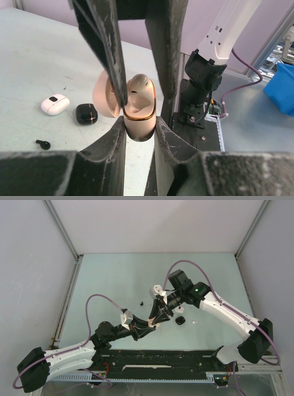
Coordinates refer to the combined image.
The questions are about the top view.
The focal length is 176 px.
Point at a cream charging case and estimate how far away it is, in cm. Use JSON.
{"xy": [141, 127], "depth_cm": 11.2}
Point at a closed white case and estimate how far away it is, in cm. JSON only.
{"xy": [54, 104], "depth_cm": 36.6}
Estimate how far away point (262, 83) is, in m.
0.713
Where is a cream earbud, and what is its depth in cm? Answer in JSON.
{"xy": [140, 85], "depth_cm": 12.5}
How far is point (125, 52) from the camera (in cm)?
64.8
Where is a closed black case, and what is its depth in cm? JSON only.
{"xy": [86, 114], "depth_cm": 36.8}
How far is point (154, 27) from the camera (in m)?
0.115
